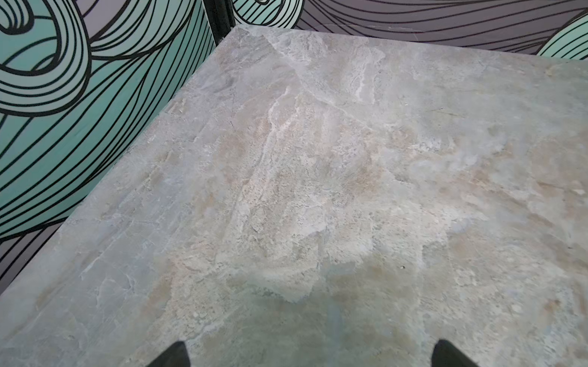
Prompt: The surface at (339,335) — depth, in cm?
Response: 14.1 centimeters

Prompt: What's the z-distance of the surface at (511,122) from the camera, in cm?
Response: 24.3 centimeters

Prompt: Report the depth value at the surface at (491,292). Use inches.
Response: 5.9 inches

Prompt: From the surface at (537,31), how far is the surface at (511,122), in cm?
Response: 17.5 centimeters

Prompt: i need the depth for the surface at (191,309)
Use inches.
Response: 6.2 inches

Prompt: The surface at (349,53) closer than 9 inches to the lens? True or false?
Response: False

